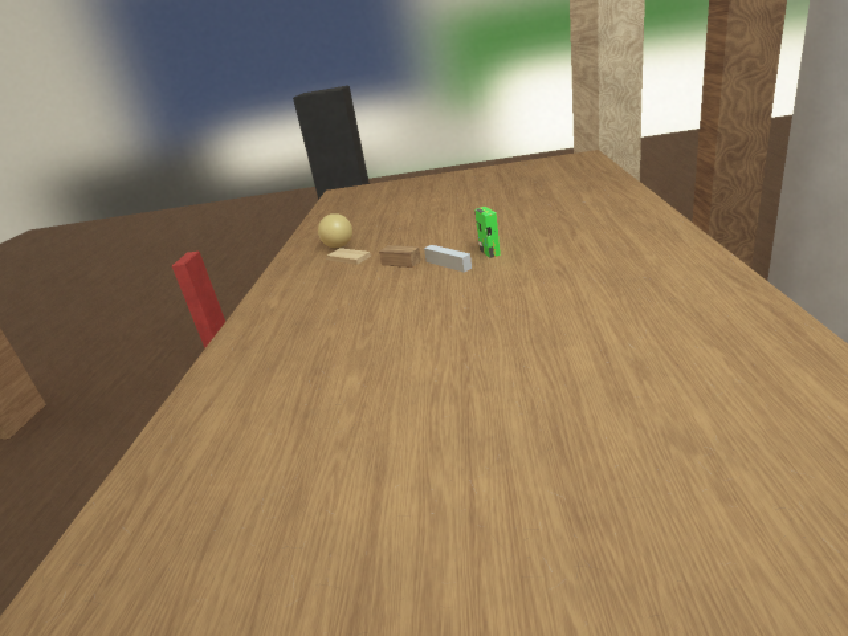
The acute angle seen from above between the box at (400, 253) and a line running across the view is 30 degrees.
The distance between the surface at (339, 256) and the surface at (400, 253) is 121 millimeters.
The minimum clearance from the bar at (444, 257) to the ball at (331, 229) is 167 millimeters.
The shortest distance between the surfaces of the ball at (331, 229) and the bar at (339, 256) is 10 millimeters.
